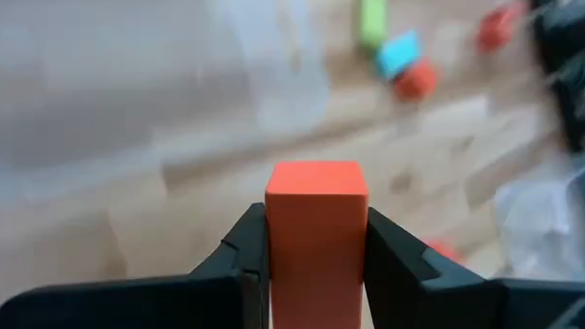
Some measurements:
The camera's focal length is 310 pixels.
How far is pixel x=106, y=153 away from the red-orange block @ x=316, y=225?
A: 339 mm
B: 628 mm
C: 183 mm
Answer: C: 183 mm
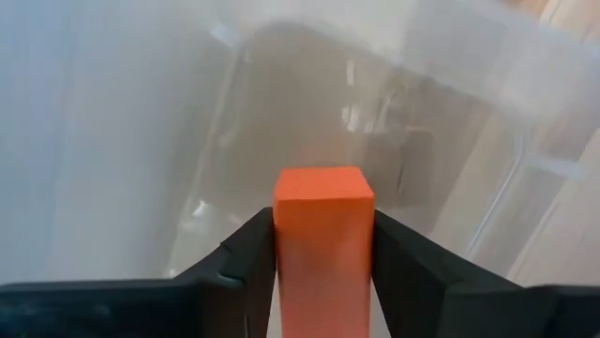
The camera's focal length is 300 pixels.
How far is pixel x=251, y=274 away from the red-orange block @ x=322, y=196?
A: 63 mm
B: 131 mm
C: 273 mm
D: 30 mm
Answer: D: 30 mm
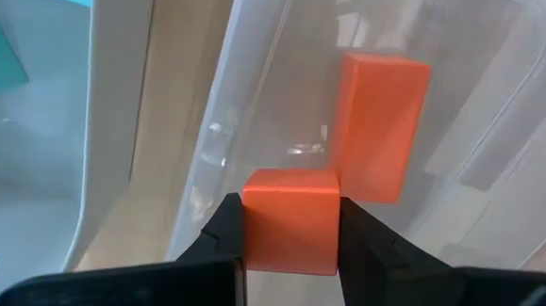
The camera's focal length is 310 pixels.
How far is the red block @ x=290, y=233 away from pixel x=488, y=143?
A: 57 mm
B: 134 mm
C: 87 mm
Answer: B: 134 mm
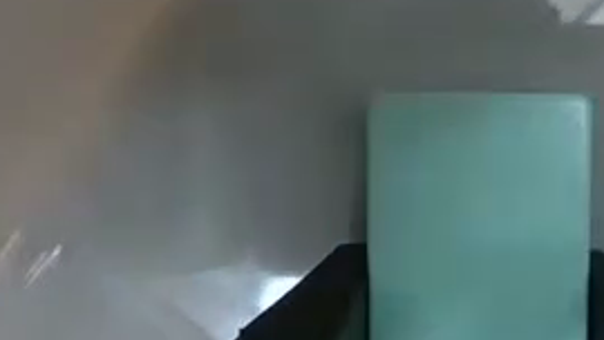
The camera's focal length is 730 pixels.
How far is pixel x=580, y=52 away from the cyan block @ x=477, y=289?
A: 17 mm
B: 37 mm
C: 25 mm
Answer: B: 37 mm
